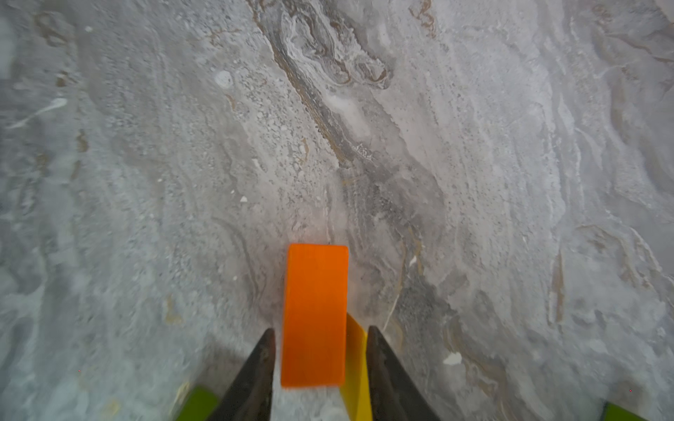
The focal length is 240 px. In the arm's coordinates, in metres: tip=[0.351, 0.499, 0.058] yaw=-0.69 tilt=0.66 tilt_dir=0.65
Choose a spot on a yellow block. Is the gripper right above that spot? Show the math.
Yellow block: pixel (355, 356)
Going straight down, the gripper lands at: (320, 333)
Offset right in the picture ~ 0.017 m
Offset up in the picture ~ -0.011 m
Picture right, in the arm's axes = (cos(yaw), sin(yaw)) = (cos(-0.69), sin(-0.69)) = (0.771, -0.637)
Picture up, in the arm's axes = (-sin(yaw), cos(yaw)) = (0.637, 0.771)
Move = offset right * picture right + offset up * picture up = 0.017 * (0.771, -0.637) + (-0.011) * (0.637, 0.771) = (0.006, -0.019) m
Goal = tip + move = (0.351, 0.499) + (0.006, -0.019) = (0.357, 0.480) m
Length of the move = sqrt(0.006**2 + (-0.019)**2) = 0.01992 m
Lined up (within 0.02 m)? 0.01992 < 0.02, so yes
